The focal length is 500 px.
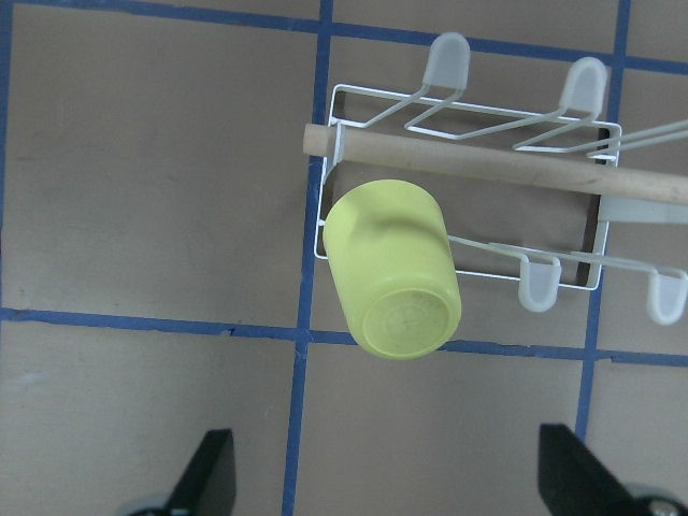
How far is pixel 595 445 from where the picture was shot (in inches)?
16.55

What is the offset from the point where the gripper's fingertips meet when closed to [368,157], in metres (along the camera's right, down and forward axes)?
(-0.002, -0.102, 0.059)

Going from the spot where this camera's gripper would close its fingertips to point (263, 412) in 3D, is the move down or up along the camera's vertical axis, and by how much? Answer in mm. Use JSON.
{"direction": "down", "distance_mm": 66}

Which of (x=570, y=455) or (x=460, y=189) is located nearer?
(x=570, y=455)

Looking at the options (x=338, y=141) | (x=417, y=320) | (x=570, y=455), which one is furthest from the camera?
(x=417, y=320)

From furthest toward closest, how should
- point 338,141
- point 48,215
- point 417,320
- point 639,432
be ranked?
point 639,432 > point 48,215 > point 417,320 > point 338,141

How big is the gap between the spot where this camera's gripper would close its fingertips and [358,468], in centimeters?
27.5

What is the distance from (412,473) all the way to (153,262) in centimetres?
27.0

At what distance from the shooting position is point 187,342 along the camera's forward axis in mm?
394

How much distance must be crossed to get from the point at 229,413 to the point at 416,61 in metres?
0.314

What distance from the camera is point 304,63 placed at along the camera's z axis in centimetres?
38.2

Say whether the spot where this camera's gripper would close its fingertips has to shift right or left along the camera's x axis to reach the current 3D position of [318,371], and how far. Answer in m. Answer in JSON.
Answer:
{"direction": "left", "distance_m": 0.034}

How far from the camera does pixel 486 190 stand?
39.8 cm

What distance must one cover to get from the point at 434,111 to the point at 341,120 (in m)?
0.072

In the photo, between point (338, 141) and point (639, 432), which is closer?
point (338, 141)

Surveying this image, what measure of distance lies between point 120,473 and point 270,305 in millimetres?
180

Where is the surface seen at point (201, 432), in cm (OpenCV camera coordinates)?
(-11.6, 14.0, 40.0)

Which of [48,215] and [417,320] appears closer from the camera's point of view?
[417,320]

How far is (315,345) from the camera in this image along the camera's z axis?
1.313ft

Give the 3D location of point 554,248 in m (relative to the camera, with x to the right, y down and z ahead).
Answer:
(0.168, -0.007, 0.405)

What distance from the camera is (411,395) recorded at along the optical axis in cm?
40.8

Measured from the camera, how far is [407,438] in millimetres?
411

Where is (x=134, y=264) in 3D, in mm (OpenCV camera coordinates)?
(-163, 5, 387)

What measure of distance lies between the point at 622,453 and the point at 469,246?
22.3 cm

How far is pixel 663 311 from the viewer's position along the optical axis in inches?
9.81

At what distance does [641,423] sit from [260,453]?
32.0 centimetres

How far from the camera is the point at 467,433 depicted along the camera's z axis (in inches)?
16.27
